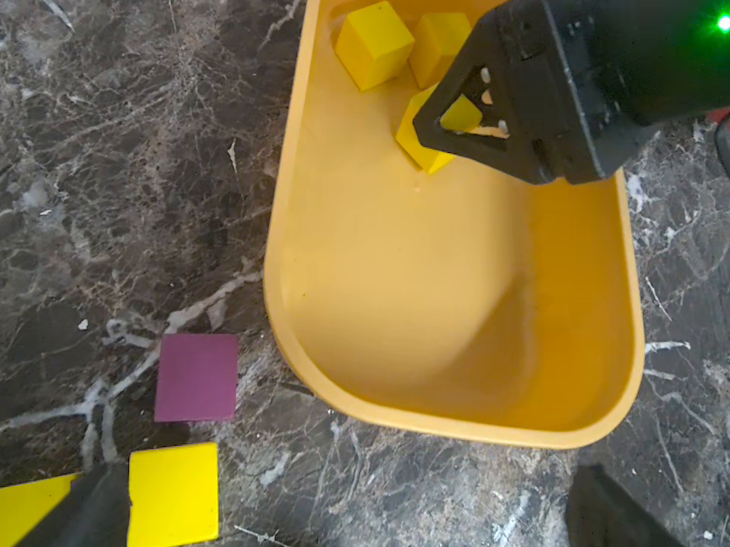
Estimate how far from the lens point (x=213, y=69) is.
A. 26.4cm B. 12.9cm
A
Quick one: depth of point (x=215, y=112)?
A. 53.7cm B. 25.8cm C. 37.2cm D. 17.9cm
B
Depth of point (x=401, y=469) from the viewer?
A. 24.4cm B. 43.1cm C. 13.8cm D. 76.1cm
A
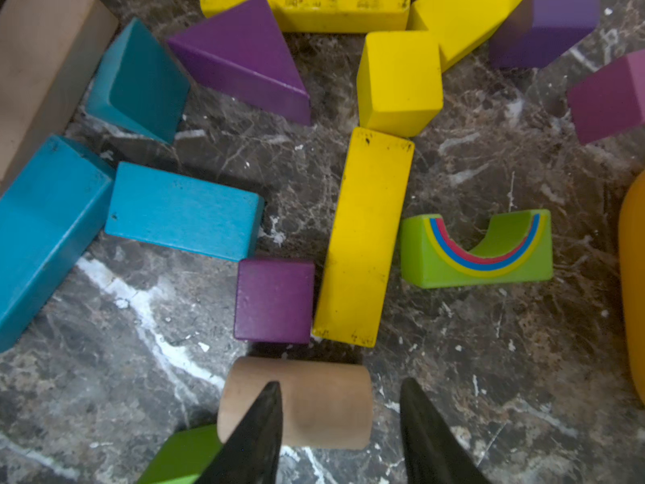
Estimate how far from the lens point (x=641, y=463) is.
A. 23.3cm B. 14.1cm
B
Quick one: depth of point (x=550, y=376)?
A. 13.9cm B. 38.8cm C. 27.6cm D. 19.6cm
A
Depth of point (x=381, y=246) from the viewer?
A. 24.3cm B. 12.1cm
B
